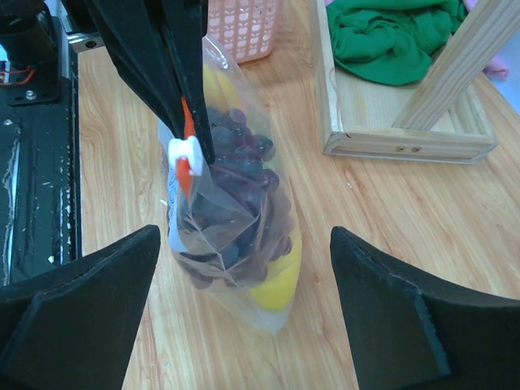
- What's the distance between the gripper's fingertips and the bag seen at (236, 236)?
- About 28 millimetres.
